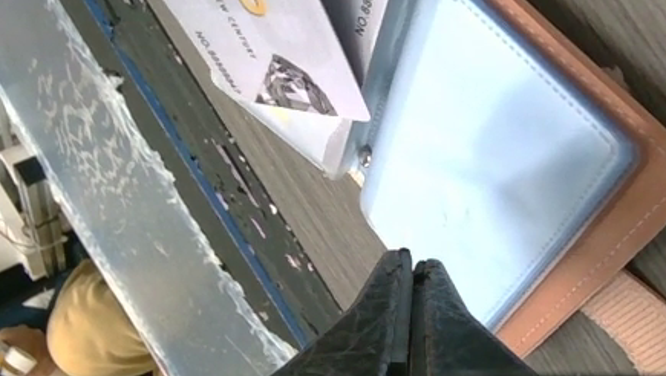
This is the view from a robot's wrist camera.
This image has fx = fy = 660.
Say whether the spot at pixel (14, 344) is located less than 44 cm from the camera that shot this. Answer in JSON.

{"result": false}

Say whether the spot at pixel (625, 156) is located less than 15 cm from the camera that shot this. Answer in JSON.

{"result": true}

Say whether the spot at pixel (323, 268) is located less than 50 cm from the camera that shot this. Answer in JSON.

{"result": true}

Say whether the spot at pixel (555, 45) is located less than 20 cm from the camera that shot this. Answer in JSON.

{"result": true}

